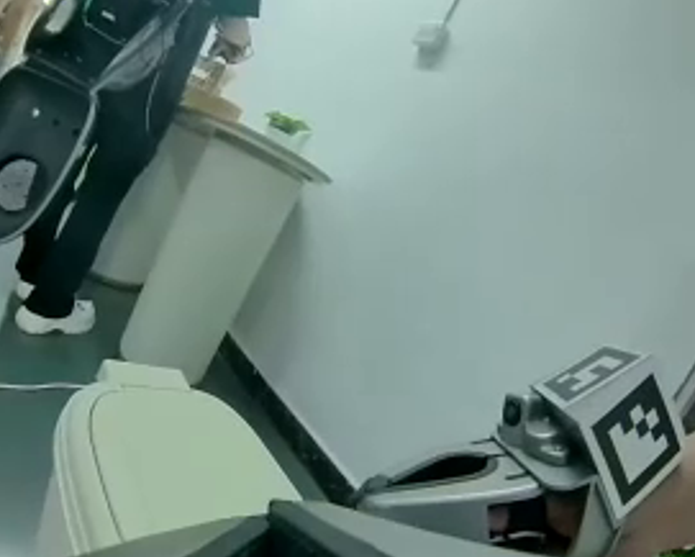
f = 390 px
> Let me know the depth of point [347, 391]. In inches, please.
44.3 inches.
> depth of point [52, 499]
In inches, please.
10.3 inches.
> What is the distance between the camera and point [34, 365] (inches)?
31.3 inches.
